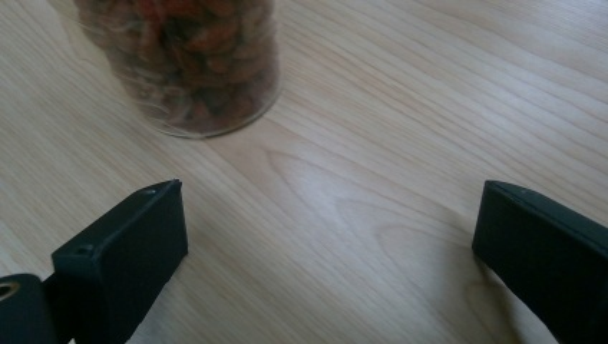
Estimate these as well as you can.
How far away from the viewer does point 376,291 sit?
9.0 centimetres.
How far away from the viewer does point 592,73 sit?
13.1 centimetres.
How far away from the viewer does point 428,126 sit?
11.8 centimetres.
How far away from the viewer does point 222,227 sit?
10.0 centimetres.
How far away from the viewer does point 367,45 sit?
13.9 centimetres.
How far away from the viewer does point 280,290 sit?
9.1 centimetres.
